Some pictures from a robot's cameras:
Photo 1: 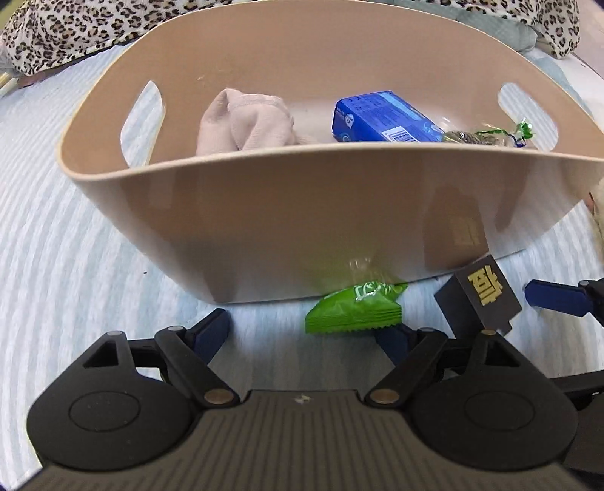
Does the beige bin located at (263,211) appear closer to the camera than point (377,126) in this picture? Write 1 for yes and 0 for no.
1
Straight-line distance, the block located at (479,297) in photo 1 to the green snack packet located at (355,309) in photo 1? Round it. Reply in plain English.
Estimated: 7 cm.
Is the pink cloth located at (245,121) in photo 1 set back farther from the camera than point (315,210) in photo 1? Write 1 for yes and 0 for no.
1
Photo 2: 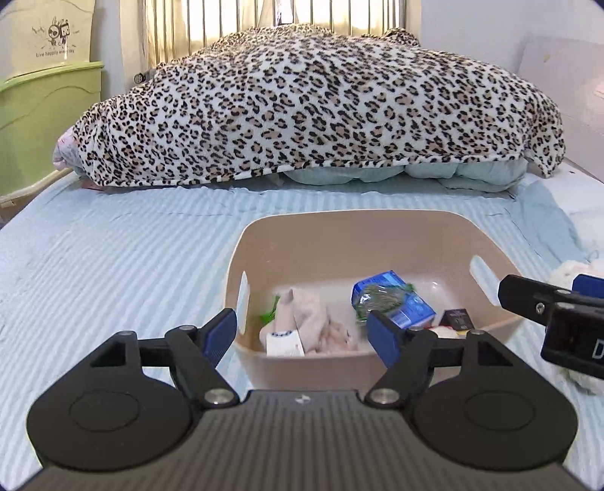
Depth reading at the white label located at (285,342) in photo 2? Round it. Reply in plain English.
The white label located at (285,342) in photo 2 sits about 25 cm away.
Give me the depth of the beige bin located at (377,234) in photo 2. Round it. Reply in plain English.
Roughly 36 cm.
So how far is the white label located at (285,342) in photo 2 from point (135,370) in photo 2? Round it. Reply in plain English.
Straight line: 20 cm.
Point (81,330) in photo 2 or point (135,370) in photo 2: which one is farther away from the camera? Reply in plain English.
Point (81,330) in photo 2 lies farther out.
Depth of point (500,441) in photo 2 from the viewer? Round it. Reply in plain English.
4 cm or so.
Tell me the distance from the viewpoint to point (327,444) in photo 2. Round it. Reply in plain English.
The camera is 5 cm from point (327,444) in photo 2.
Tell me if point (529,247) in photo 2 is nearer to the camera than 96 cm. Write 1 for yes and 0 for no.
1
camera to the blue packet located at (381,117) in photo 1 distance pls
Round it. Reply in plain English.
20 cm from the camera.
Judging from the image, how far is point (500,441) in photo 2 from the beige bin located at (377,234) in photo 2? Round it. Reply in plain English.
Straight line: 33 cm.
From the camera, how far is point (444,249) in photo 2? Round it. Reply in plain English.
36 cm or so.
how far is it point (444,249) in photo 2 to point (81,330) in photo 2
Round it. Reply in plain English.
Best guess: 53 cm.
